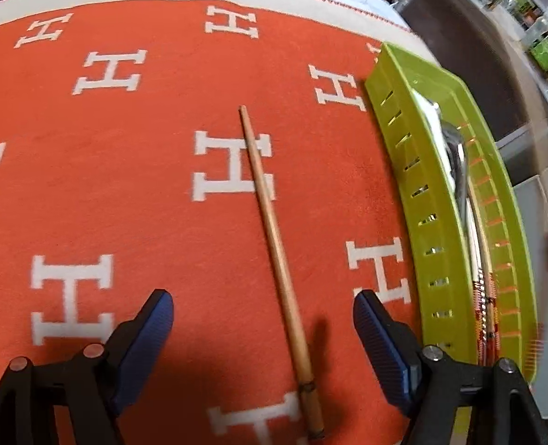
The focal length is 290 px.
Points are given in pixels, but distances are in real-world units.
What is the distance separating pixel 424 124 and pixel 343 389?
17.0cm

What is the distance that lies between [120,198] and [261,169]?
8.0cm

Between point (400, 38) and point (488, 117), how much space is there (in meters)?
0.380

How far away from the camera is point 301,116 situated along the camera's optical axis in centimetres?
18.9

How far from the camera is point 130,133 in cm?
14.5

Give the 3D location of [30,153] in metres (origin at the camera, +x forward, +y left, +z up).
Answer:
(0.119, 0.142, 0.040)

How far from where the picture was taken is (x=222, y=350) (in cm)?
12.6

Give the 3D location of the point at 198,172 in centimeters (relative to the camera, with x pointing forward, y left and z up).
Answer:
(15.1, 4.1, 2.7)

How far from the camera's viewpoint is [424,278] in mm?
169

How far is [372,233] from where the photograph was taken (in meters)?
0.176

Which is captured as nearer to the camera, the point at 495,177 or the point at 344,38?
the point at 495,177

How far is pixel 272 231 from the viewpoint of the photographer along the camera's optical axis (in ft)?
0.495

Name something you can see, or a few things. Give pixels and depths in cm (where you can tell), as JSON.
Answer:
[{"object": "spoon", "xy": [458, 165], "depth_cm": 19.5}, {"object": "brown wooden chopstick", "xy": [277, 238], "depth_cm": 15.0}, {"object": "tray", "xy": [414, 165], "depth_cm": 17.7}, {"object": "cluttered counter", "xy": [540, 26]}]

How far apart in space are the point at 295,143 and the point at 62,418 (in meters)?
0.210

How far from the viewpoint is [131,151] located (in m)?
0.141

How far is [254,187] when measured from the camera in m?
0.159

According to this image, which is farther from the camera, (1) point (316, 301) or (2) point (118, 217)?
(1) point (316, 301)

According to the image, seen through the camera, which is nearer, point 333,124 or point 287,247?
point 287,247
